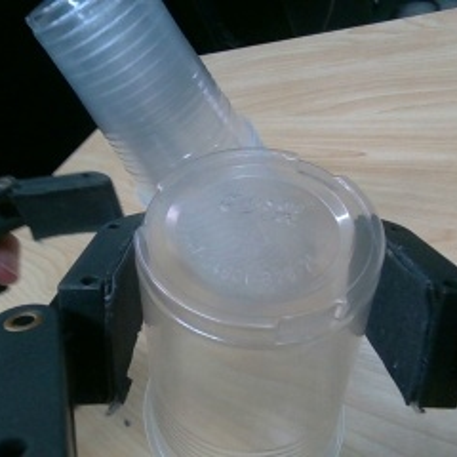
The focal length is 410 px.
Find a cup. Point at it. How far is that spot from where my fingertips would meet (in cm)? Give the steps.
Where the fingertips would meet: pixel (241, 259), depth ≈ 11.2 cm
Cup: pixel (258, 240), depth ≈ 9.0 cm
Ahead = object depth − fingertip depth = 9.0 − 11.2 = -2.2 cm
Right of the fingertips ≈ 0.2 cm
Down from the fingertips ≈ -0.6 cm
Total distance = √(ahead² + right² + down²) = √((-2.2)² + 0.2² + (-0.6)²) = 2.3 cm
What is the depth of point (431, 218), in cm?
23.2
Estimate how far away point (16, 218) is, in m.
0.16
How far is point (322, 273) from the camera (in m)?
0.08
